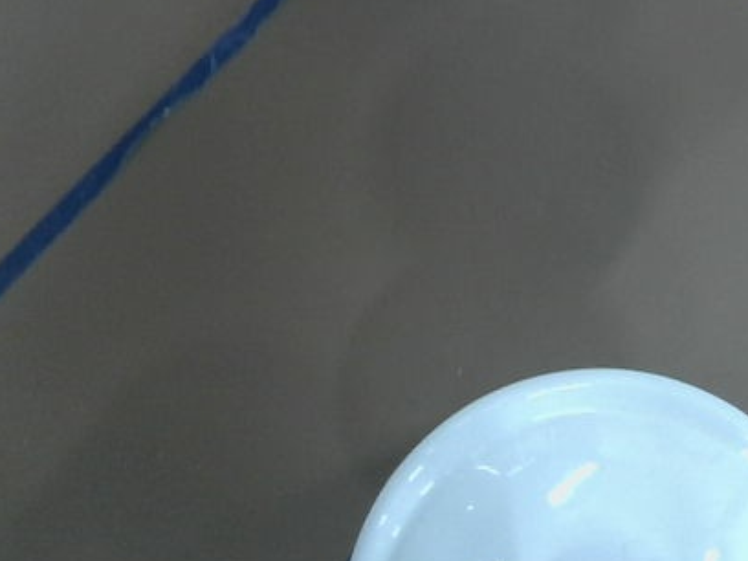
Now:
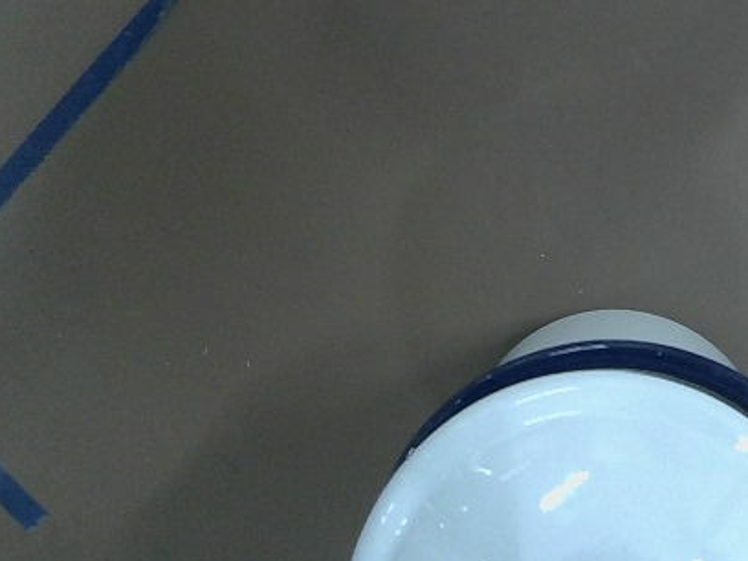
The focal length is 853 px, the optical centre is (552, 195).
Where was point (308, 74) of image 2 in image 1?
[256, 216]
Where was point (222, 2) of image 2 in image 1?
[180, 152]
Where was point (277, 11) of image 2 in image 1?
[229, 161]
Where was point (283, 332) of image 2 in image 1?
[229, 440]
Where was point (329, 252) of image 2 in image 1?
[271, 371]
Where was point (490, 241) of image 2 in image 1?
[411, 362]
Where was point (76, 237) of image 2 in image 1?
[42, 356]
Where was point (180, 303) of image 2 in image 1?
[138, 414]
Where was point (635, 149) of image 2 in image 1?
[534, 286]
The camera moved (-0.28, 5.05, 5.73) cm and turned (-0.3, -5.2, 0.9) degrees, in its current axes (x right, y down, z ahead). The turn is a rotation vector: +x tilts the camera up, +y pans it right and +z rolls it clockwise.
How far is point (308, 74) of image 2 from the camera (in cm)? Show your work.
In image 1: (256, 216)
Lens distortion: small
Without the rotation = (256, 216) rotated by (0.3, 5.2, -0.9) degrees = (341, 215)
Parallax in y = 215 − 74 = 141 px
Pixels from centre = 215 − 195 = 20 px
Depth = (focal length × move down − pixels from centre × move ahead) / parallax = (853 × 5.05 − 20 × 5.73) / 141 = (4307.65 − 114.6) / 141 = 4193.05 / 141 = 29.7 cm
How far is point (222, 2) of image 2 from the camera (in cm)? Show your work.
In image 1: (180, 152)
Lens distortion: small
Without the rotation = (180, 152) rotated by (0.3, 5.2, -0.9) degrees = (268, 154)
Parallax in y = 154 − 2 = 152 px
Pixels from centre = 154 − 195 = -41 px
Depth = (focal length × move down − pixels from centre × move ahead) / parallax = (853 × 5.05 − (-41) × 5.73) / 152 = (4307.65 − (-234.93)) / 152 = 4542.58 / 152 = 29.9 cm
